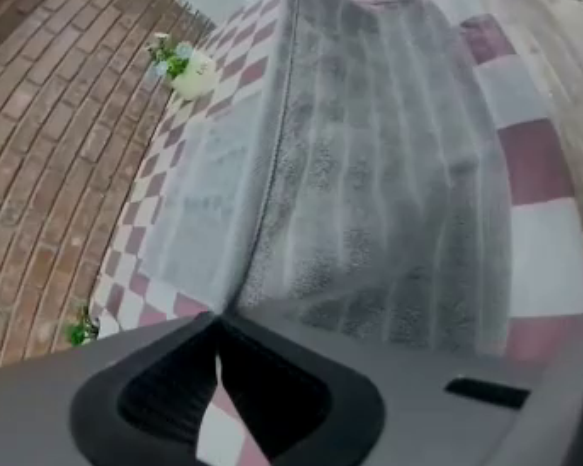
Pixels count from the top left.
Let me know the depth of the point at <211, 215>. Around 37.3 cm.
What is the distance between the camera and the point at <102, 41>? 50.5 cm or so.
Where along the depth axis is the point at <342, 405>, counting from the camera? 5.7 cm or so.
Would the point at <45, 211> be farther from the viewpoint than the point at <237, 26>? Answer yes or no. no
